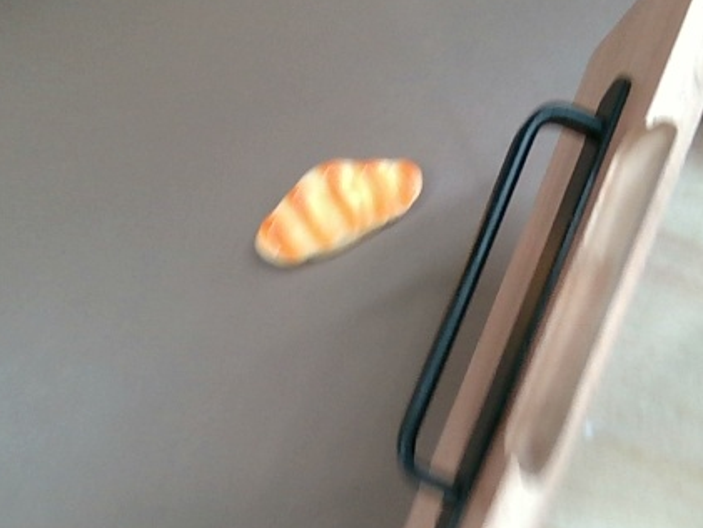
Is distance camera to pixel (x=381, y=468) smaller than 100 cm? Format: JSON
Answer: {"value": true}
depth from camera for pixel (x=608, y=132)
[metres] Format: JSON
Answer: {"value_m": 0.210}
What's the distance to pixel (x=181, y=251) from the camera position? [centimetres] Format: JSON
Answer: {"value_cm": 50.7}
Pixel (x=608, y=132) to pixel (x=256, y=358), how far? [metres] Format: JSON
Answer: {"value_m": 0.350}
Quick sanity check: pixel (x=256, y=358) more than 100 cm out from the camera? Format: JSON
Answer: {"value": false}
